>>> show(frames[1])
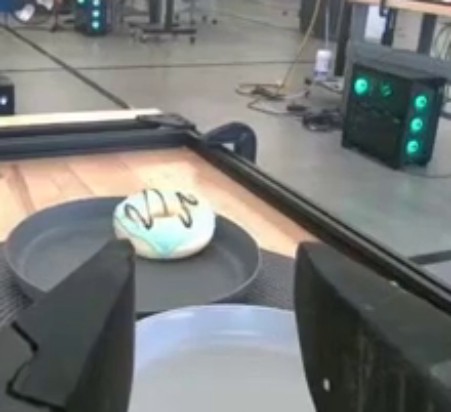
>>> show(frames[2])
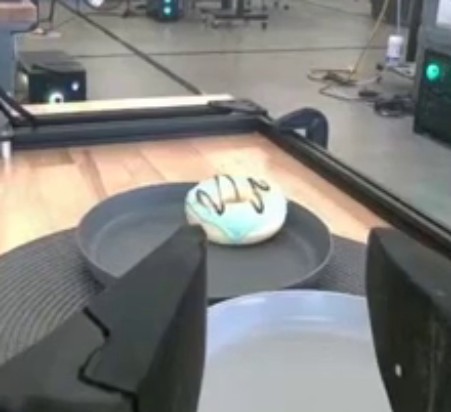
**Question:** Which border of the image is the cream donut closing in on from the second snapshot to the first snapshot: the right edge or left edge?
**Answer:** left edge

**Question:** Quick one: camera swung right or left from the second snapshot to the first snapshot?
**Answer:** right

